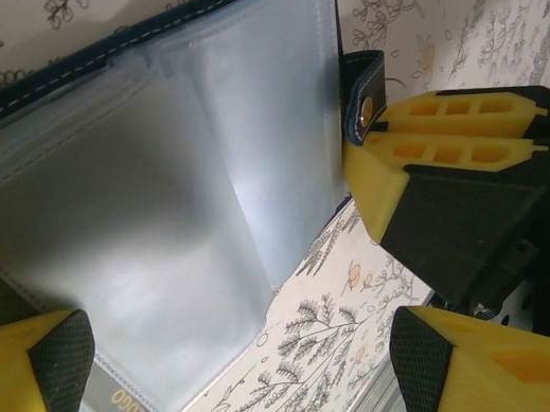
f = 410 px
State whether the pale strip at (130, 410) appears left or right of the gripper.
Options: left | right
left
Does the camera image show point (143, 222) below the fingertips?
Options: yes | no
no
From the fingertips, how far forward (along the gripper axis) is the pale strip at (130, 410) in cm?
0.6 cm
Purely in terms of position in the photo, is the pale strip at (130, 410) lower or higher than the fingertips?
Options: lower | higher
lower
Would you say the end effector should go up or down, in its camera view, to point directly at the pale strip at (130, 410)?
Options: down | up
down
